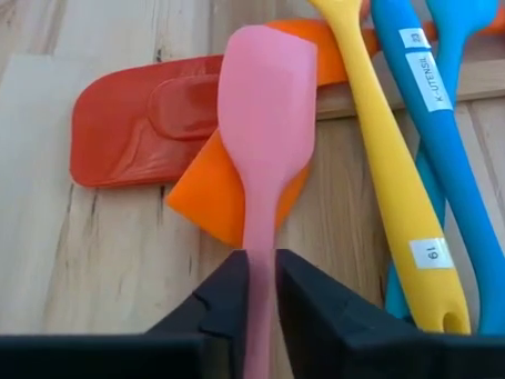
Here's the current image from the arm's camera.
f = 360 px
(1) Does the yellow spoon at (428, 277) need moving right or left to be centred horizontally in the frame? Answer in JSON.
Solution: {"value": "left"}
(2) what vertical direction in the picture gets the gripper closer to the pink spatula at (268, 73), down or up? Answer in JSON.
Solution: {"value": "up"}
(3) Pretend the robot grabs the yellow spoon at (428, 277) and brings it to the pink spatula at (268, 73). Does the gripper carry it left or right in the frame? Answer in JSON.
Solution: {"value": "left"}
